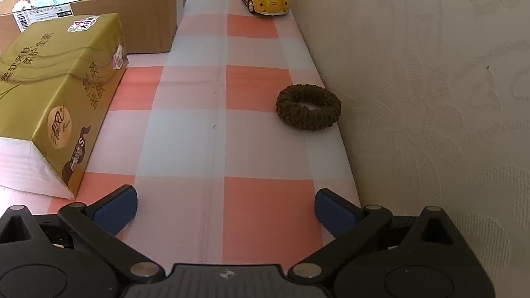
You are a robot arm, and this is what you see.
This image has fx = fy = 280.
If you faced the camera, which of your ears, right or left, would be farther from the box seen at (28, 125)? Answer: Left
Pushing the box seen at (28, 125) from its left side in the image, would it travel toward the edge or the middle of the photo? Answer: The middle
